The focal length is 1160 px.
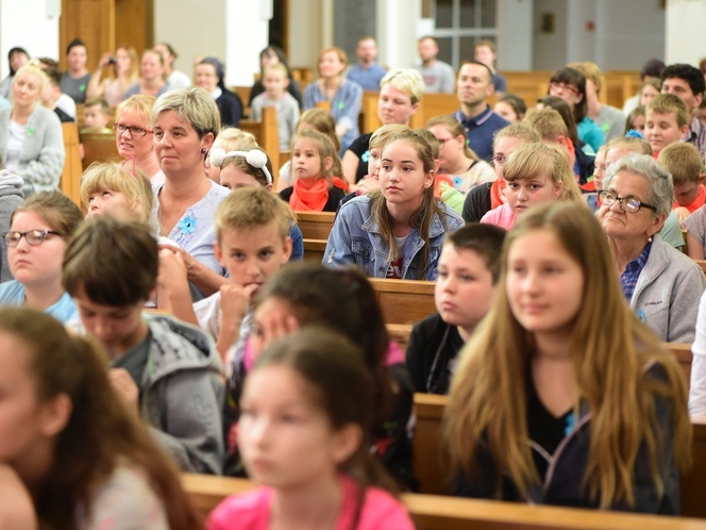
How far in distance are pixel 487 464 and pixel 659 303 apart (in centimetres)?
152

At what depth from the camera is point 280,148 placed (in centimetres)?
1067

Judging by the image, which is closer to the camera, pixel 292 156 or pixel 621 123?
pixel 292 156

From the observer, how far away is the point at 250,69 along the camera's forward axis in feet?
49.5

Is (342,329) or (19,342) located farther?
(342,329)

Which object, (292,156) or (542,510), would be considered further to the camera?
(292,156)

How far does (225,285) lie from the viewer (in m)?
3.09

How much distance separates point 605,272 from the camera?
2.23m

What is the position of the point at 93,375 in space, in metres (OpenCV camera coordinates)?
(-0.43, 0.18, 1.92)

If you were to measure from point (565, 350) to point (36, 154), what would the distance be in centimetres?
605

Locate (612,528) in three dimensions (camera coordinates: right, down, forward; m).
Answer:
(0.40, 0.40, 1.76)

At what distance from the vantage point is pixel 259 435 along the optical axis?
1.74 m

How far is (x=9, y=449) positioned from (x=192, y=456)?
523mm

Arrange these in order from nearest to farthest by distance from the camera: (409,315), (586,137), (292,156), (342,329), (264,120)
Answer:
(342,329)
(409,315)
(292,156)
(586,137)
(264,120)

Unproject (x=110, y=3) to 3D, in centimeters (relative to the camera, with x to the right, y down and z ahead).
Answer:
(-319, -343, 1524)

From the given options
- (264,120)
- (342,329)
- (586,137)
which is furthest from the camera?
(264,120)

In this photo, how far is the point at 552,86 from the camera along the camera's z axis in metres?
7.88

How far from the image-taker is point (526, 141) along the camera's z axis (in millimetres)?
5334

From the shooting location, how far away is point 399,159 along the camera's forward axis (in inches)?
171

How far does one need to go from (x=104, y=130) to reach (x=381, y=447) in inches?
287

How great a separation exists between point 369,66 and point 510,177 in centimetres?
985

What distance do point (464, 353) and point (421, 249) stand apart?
2032mm

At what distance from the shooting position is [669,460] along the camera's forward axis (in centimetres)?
223
